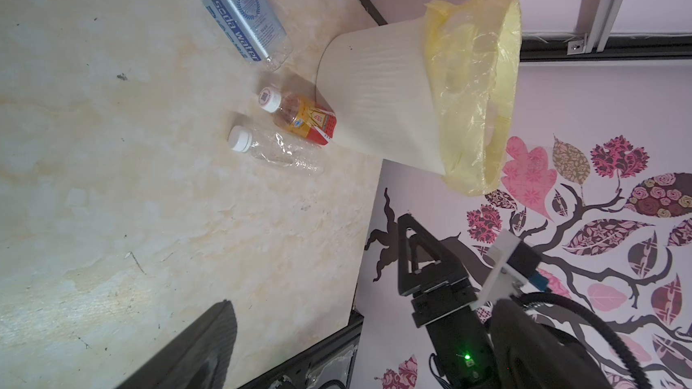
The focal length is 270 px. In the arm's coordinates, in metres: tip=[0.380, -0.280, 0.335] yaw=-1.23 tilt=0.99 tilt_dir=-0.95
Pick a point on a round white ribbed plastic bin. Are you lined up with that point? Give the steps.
Round white ribbed plastic bin: pixel (371, 99)
Going straight down, the gripper lands at: (86, 173)
Gap right in the picture ≈ 0.304 m
Gap up in the picture ≈ 0.064 m
Picture right, in the arm's axes = (cos(yaw), sin(yaw)) = (cos(-1.23), sin(-1.23)) = (0.334, -0.942)
Picture up, in the arm's axes = (-sin(yaw), cos(yaw)) = (0.942, 0.334)
Move = gap right × picture right + gap up × picture up = 0.304 × (0.334, -0.942) + 0.064 × (0.942, 0.334) = (0.162, -0.265) m
New position = tip + move = (0.380, -0.280) + (0.162, -0.265) = (0.542, -0.545) m
Length of the move = √(0.162² + (-0.265)²) = 0.311 m
Lined up (within 0.02 m)? 0.311 ≥ 0.02, so no
